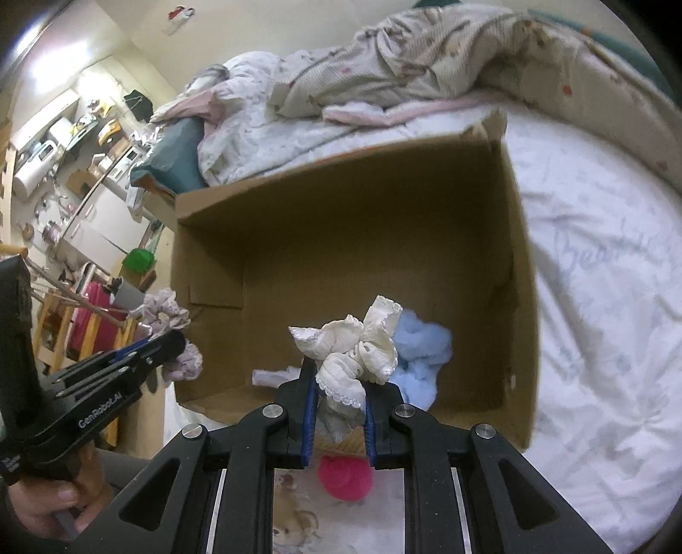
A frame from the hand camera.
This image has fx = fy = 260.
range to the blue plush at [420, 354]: 0.177 meters
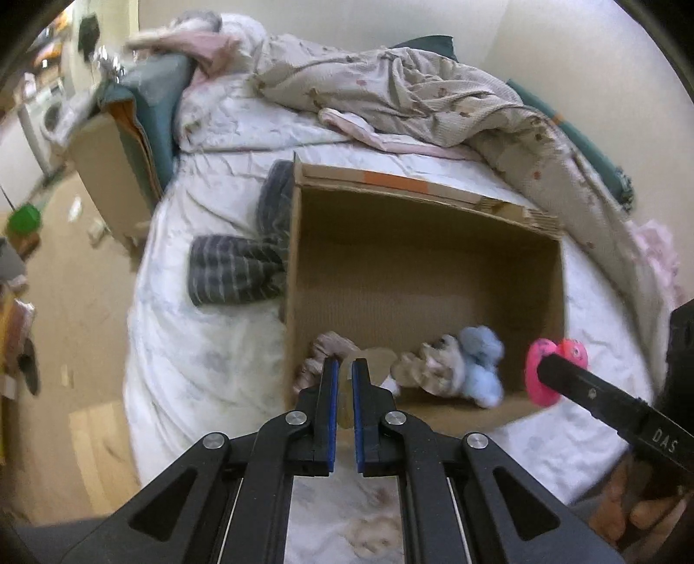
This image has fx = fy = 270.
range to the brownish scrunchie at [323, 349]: 0.255 meters
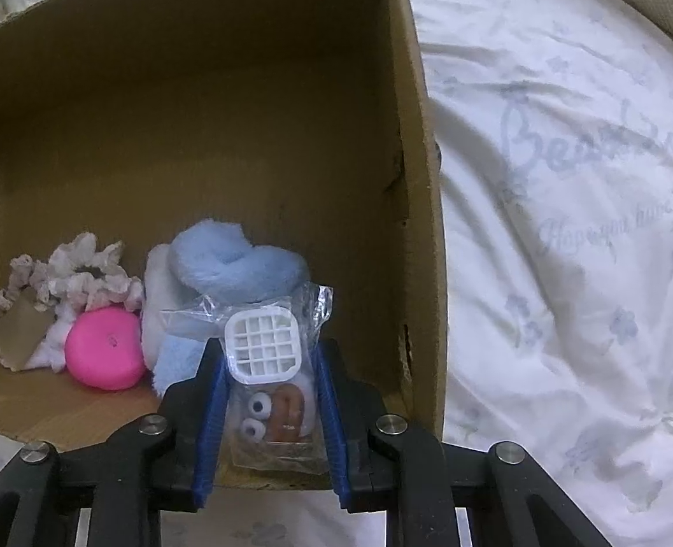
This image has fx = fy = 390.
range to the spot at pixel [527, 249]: 0.217 meters
